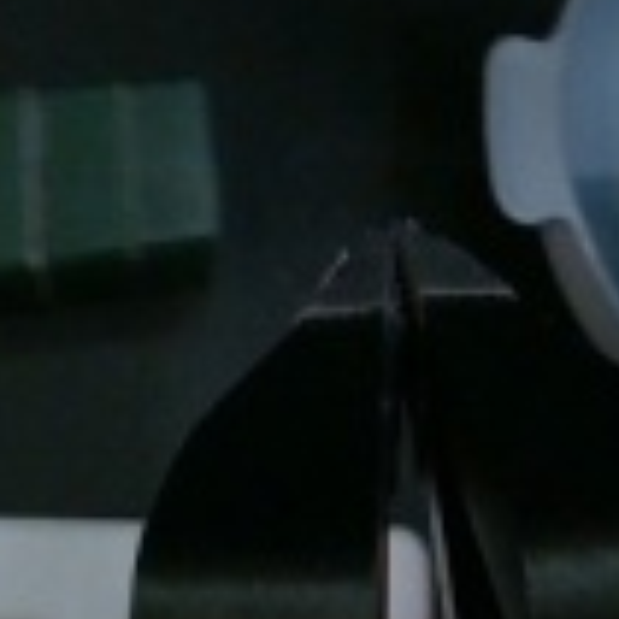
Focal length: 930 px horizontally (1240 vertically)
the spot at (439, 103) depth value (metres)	0.332
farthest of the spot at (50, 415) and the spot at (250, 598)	spot at (50, 415)
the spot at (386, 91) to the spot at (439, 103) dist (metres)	0.020
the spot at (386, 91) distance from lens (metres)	0.330
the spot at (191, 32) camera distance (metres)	0.325
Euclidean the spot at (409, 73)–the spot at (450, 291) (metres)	0.226
